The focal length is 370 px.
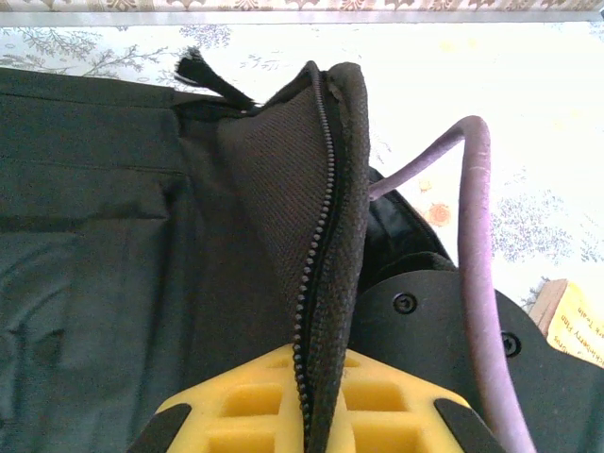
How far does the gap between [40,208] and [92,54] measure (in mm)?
193

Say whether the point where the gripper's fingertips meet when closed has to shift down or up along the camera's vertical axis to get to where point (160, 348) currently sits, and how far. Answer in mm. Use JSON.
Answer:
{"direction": "down", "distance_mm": 50}

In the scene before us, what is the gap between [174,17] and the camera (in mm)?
410

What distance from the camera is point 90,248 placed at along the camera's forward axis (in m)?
0.270

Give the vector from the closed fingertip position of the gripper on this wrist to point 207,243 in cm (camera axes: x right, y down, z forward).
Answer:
(-7.7, -2.2, 18.8)

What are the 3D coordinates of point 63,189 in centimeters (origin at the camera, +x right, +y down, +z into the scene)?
(-18.3, -2.9, 27.6)

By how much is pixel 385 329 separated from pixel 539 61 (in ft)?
1.944

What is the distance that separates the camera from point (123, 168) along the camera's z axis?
289mm

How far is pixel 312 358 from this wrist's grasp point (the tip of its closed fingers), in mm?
25

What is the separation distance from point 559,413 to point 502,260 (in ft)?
1.215

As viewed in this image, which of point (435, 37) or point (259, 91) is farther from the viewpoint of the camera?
point (435, 37)

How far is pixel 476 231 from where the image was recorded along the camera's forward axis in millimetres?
85

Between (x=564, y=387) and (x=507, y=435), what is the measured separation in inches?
0.90

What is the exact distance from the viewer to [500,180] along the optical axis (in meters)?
0.446

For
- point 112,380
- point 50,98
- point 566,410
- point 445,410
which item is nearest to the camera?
point 445,410

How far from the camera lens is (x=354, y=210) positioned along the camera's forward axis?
0.256 feet

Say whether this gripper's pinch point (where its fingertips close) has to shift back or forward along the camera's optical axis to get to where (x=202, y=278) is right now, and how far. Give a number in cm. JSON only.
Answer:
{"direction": "forward", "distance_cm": 17.8}

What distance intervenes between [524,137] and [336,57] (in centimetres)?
26.6

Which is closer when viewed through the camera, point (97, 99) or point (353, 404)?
point (353, 404)

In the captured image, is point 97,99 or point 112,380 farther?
point 97,99

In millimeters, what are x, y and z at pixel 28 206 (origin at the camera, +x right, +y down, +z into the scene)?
(-202, -15, 266)

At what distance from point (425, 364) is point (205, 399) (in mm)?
58

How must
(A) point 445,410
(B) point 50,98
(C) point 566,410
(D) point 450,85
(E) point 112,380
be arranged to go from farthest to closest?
(D) point 450,85, (B) point 50,98, (E) point 112,380, (C) point 566,410, (A) point 445,410

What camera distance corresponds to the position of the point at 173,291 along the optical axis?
0.269 meters

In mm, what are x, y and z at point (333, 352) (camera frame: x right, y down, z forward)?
(5, 23, 67)

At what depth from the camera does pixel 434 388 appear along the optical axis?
68mm

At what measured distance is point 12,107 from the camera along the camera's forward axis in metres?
0.275
